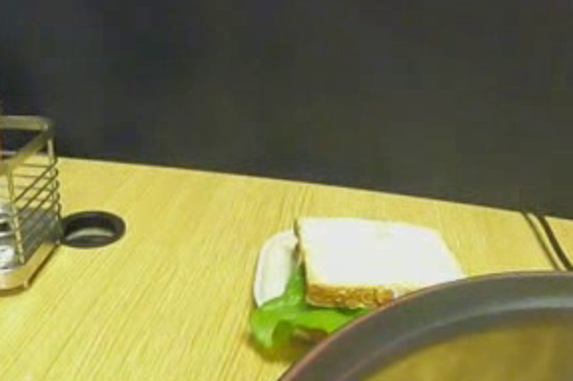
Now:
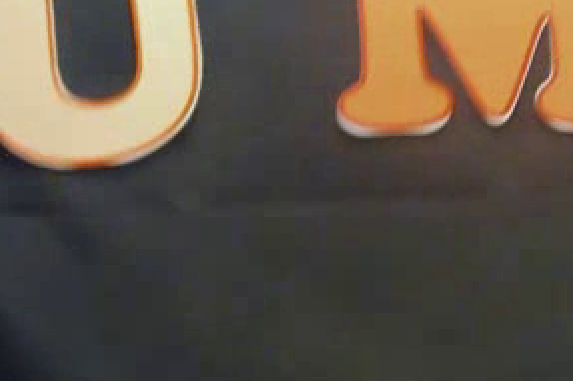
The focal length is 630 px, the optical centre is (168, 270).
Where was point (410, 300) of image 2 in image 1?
[453, 26]
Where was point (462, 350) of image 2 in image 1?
[503, 95]
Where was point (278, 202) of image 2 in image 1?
out of view
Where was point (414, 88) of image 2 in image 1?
out of view
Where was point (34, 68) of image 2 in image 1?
out of view
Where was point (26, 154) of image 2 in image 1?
out of view
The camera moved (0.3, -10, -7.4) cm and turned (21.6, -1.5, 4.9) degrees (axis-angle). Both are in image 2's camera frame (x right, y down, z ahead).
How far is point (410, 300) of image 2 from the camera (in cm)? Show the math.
Match in image 1: (453, 26)
Lens distortion: too large to triangulate
Depth by eye ≈ 56.3 cm
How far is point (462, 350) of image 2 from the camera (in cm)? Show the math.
Match in image 1: (503, 95)
Lens distortion: too large to triangulate
Depth by eye ≈ 56.0 cm
